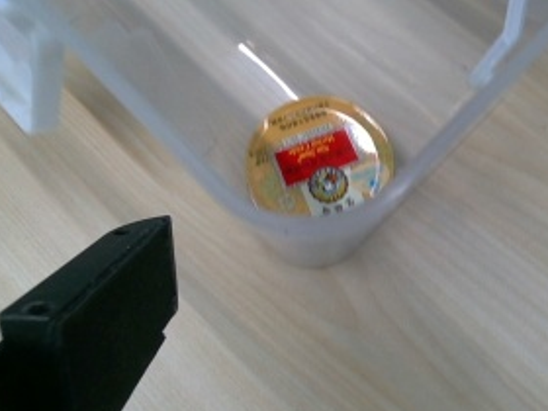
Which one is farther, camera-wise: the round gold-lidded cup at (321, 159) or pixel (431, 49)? Pixel (431, 49).
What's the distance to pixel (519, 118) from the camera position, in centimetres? 22.3 cm.
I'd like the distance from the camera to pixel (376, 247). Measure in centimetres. 21.0 cm.
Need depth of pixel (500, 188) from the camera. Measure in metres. 0.213 m.
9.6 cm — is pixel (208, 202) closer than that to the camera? No.
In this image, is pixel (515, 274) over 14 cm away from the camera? Yes.
